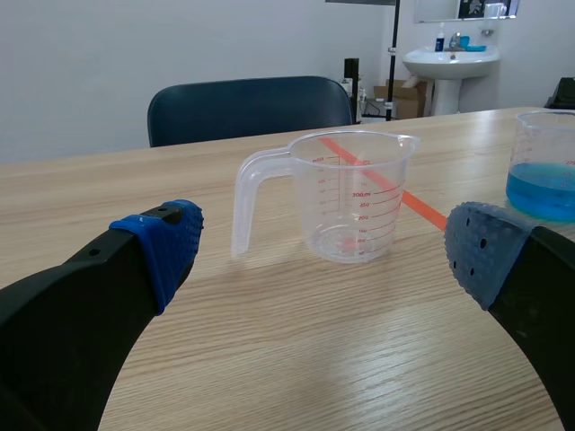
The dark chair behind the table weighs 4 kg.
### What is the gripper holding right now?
Nothing

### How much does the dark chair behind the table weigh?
4 kg

### How far is the empty cup at (347, 193) from me, looking through this camera? (Unit: cm) Answer in a sentence.
Along the camera's viewing axis, the empty cup at (347, 193) is 23.4 centimeters out.

### For this image, determine the depth of pixel (482, 90). (Unit: cm) Answer in a sentence.
Pixel (482, 90) lies at roughly 229.6 centimeters from the camera.

### Based on this photo, what's the distance between the empty cup at (347, 193) and the blue cup at (543, 170)? (Unit: cm) Answer in a sentence.
The blue cup at (543, 170) lies at a distance from the empty cup at (347, 193) of about 20.2 centimeters.

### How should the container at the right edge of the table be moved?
Keep it upright and move it slowly so the liquid doesn't spill.

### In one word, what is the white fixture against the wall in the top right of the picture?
Sink

### Give me the difference in range between pixel (3, 107) and the blue cup at (543, 170), the first being farther. (Unit: cm) Answer in a sentence.
Pixel (3, 107) is more remote from the camera than the blue cup at (543, 170) by 122.1 centimeters.

